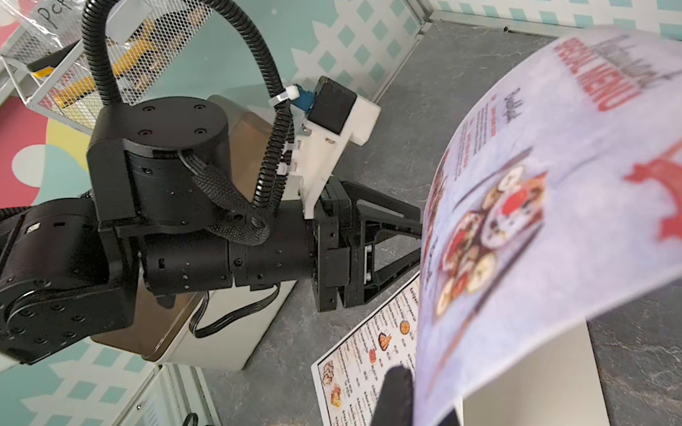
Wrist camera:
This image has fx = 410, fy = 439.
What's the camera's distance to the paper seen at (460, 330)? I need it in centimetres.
7.1
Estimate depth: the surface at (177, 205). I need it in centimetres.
26.8
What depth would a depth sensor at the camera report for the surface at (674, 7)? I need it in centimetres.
40.3
